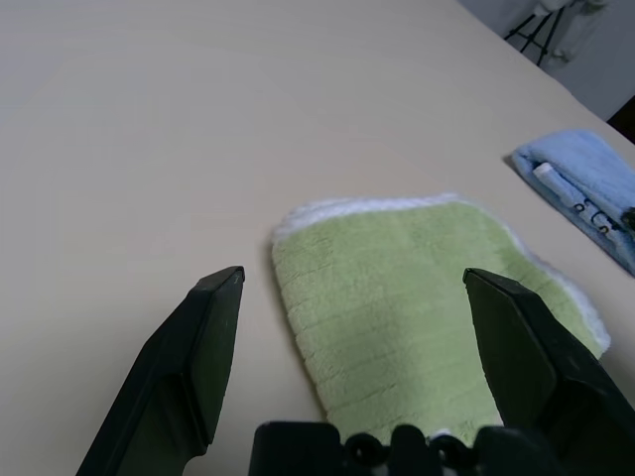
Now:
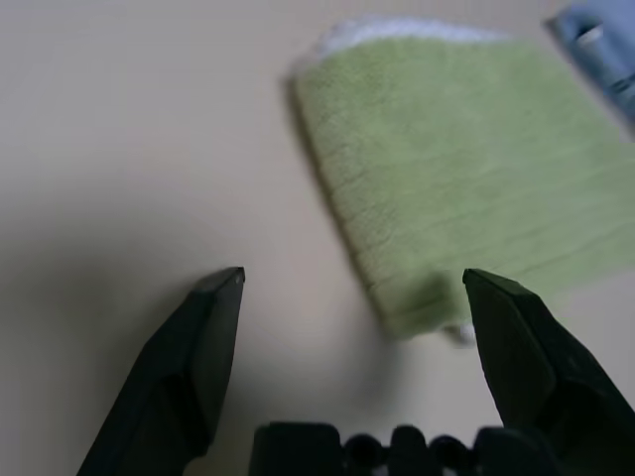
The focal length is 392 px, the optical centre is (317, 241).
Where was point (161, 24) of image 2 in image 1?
[174, 214]
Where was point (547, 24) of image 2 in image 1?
[505, 160]
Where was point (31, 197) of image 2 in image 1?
[71, 356]
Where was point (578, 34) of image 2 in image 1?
[533, 167]
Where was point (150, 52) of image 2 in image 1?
[163, 237]
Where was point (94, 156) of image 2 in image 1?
[117, 321]
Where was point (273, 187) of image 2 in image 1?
[248, 334]
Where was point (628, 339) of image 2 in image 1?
hidden
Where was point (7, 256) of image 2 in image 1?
[50, 401]
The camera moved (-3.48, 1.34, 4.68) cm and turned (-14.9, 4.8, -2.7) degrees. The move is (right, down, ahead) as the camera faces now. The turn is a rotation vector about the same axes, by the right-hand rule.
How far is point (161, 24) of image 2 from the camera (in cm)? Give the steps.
In image 1: (174, 214)
Lens distortion: small
With the camera's turn undone = (174, 214) rotated by (14.9, -4.8, 2.7) degrees = (130, 96)
Parallax in y = 96 - 24 = 72 px
Pixels from centre = 96 - 241 = -145 px
Depth = (focal length * move down - pixels from centre * move ahead) / parallax = (392 * 1.34 - (-145) * 4.68) / 72 = (525.28 - (-678.6)) / 72 = 1203.88 / 72 = 16.7 cm
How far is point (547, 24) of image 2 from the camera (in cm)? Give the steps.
In image 1: (505, 160)
Lens distortion: small
With the camera's turn undone = (505, 160) rotated by (14.9, -4.8, 2.7) degrees = (487, 60)
Parallax in x = 487 - 547 = -60 px
Pixels from centre = 487 - 317 = 170 px
Depth = (focal length * move right - pixels from centre * move ahead) / parallax = (392 * (-3.48) - 170 * 4.68) / (-60) = (-1364.16 - 795.6) / (-60) = -2159.76 / (-60) = 36.0 cm
